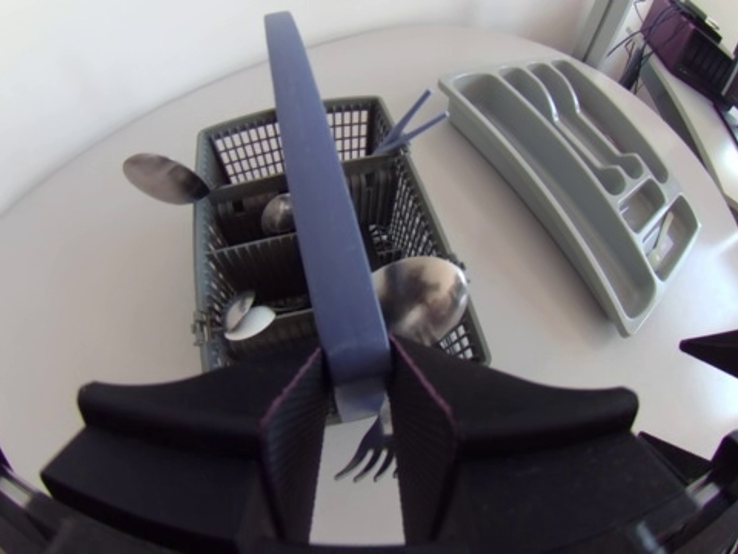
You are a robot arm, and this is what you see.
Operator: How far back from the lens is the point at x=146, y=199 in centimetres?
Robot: 34.3
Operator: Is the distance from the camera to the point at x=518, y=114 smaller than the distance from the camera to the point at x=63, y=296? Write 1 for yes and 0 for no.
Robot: 0
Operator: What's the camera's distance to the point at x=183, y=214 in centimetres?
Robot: 33.7
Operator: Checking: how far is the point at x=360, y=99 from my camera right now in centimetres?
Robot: 25.4
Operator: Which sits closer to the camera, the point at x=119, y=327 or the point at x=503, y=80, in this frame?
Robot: point at x=119, y=327
